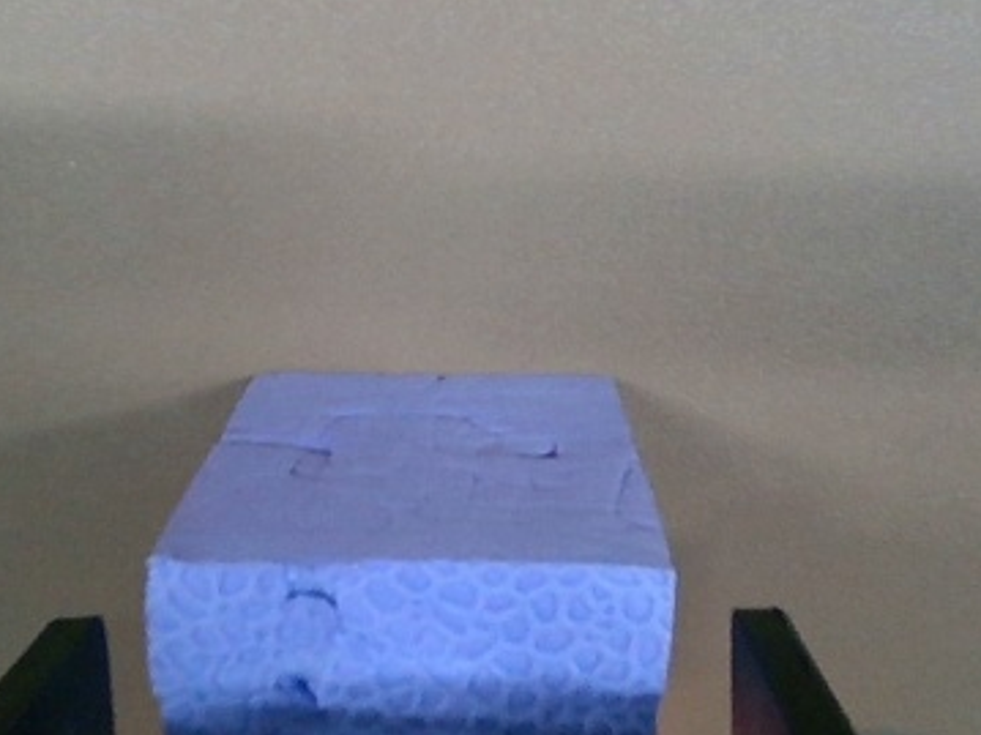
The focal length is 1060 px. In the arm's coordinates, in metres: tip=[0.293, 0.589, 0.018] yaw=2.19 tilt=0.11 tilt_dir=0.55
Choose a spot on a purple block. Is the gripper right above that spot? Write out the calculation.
Purple block: at (408, 635)
Spot straight below the gripper: (426, 626)
Offset right in the image ≈ 0.001 m
Offset up in the image ≈ 0.022 m
Image right, in the arm's axes = (cos(yaw), sin(yaw)) = (cos(2.19), sin(2.19)) = (-0.580, 0.814)
Image up, in the arm's axes = (-sin(yaw), cos(yaw)) = (-0.814, -0.580)
Move = offset right × image right + offset up × image up = 0.001 × (-0.580, 0.814) + 0.022 × (-0.814, -0.580) = (-0.018, -0.012) m
New position = tip + move = (0.293, 0.589) + (-0.018, -0.012) = (0.275, 0.577) m
Distance to move = √((-0.018)² + (-0.012)²) = 0.022 m
Lined up (within 0.02 m)? 0.022 ≥ 0.02, so no
